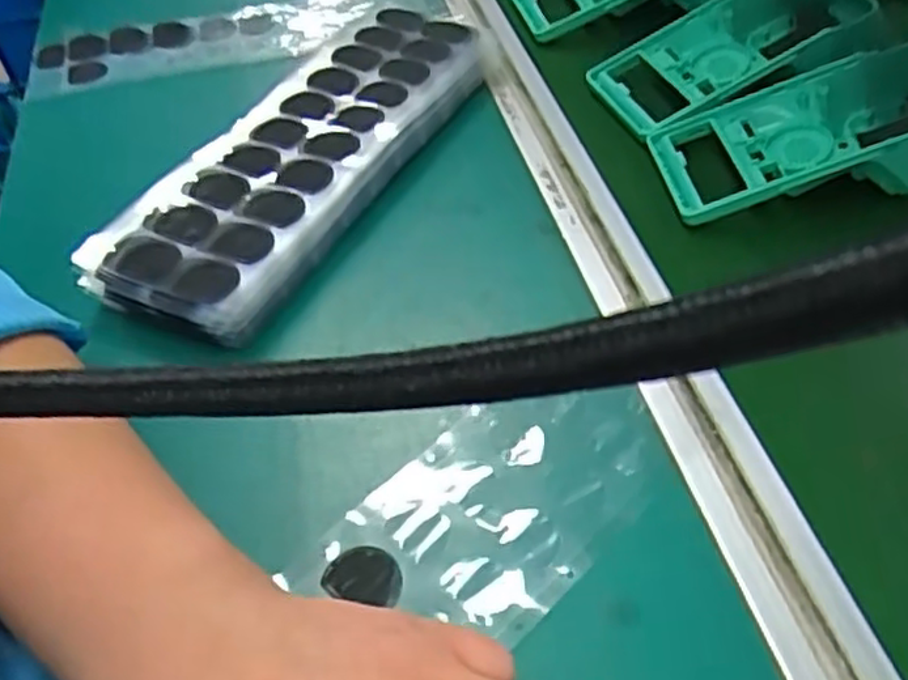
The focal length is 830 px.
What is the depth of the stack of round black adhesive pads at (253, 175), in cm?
49.1
